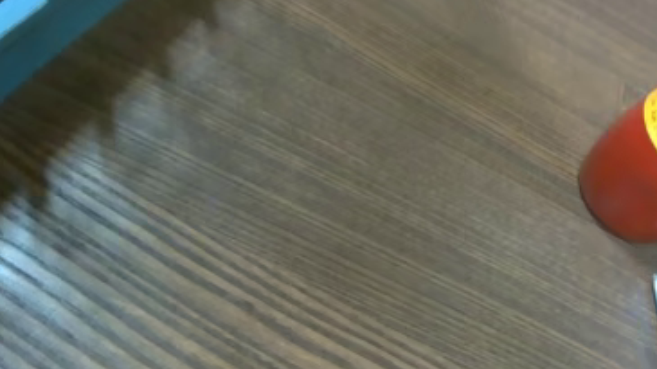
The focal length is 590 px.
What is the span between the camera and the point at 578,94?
327mm

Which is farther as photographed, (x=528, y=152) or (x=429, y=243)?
(x=528, y=152)

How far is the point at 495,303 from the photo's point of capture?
0.236m

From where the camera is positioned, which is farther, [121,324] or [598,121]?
[598,121]

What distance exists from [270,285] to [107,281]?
5.5 centimetres

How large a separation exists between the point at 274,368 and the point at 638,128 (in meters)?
0.183

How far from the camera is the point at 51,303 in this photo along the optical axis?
0.187 m

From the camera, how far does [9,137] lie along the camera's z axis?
21.3cm

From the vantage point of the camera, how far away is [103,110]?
23.1cm

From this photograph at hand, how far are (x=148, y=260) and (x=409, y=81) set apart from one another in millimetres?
154

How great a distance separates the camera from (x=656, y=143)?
24.1 cm

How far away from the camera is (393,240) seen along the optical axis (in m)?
0.238

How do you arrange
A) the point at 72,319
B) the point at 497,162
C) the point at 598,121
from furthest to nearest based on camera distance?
the point at 598,121 > the point at 497,162 > the point at 72,319

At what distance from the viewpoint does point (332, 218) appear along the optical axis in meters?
0.235

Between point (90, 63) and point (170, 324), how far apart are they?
114mm

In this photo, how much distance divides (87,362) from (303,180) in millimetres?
105

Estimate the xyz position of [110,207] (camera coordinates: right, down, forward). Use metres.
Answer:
(-0.077, 0.009, 0.210)

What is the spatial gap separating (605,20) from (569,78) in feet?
0.249

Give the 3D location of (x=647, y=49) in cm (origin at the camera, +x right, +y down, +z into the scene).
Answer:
(20.6, -8.7, 37.6)

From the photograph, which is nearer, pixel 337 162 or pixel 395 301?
pixel 395 301

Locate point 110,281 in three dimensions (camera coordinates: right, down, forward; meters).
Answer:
(-0.073, 0.033, 0.196)

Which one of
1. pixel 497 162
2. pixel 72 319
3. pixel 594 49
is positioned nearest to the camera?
pixel 72 319

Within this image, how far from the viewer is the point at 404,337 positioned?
8.49 inches
